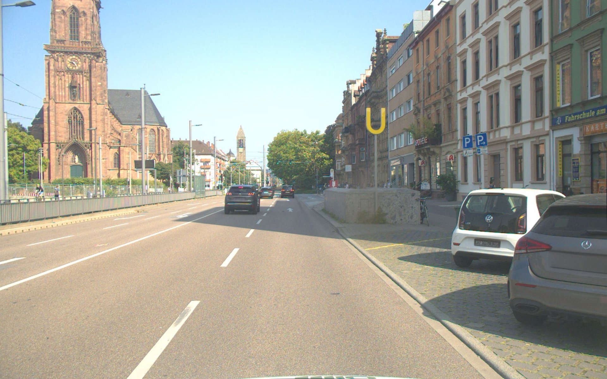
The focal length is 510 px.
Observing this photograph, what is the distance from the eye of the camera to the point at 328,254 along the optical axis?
11.5m

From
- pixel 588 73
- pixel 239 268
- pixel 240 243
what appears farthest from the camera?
pixel 588 73

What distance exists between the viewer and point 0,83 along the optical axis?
65.1ft

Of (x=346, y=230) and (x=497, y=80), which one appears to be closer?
(x=346, y=230)

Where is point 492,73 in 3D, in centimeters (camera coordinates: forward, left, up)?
(3299, -1190, 696)

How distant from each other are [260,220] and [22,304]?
674 inches

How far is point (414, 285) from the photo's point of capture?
7.86 metres

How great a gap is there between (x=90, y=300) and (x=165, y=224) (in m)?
14.8

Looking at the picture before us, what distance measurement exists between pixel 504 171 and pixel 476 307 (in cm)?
2702

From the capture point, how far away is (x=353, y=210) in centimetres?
2062

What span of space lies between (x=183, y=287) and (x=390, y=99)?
5973cm

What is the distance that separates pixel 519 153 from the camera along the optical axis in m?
30.6

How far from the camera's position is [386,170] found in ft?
226

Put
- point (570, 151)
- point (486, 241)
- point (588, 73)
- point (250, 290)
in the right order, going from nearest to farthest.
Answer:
point (250, 290) → point (486, 241) → point (588, 73) → point (570, 151)

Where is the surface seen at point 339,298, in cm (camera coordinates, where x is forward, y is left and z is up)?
(700, -43, -147)

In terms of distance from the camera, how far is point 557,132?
25654mm

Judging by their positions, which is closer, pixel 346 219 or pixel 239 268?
pixel 239 268

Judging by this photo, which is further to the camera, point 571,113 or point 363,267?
point 571,113

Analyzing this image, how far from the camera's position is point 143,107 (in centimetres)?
3976

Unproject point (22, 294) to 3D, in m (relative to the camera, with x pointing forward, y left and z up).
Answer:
(7.07, 3.95, -1.43)

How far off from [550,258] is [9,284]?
7.47 metres

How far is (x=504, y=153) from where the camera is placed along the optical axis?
3140 cm

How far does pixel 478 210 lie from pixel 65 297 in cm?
714
